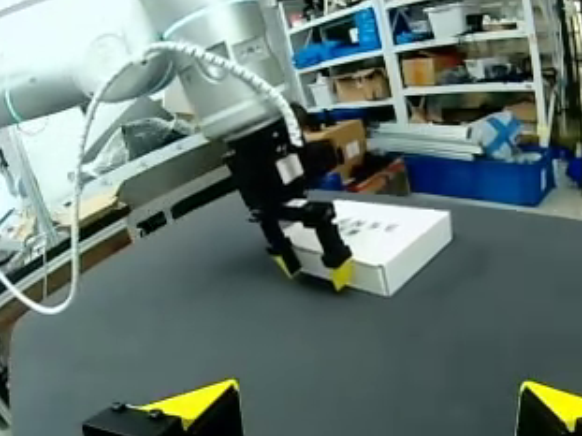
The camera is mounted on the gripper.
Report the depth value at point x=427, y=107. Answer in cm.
The depth of point x=427, y=107 is 294.8cm.
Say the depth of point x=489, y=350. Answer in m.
From the lens, point x=489, y=350 is about 0.296m away.
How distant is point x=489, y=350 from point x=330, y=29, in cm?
Taking depth into account, point x=330, y=29 and point x=489, y=350 are 369.1cm apart.
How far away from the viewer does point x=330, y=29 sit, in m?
Along the camera's viewing axis, point x=330, y=29 is 3.445m out.
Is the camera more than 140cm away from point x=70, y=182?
Yep.
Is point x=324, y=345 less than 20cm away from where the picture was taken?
Nope.
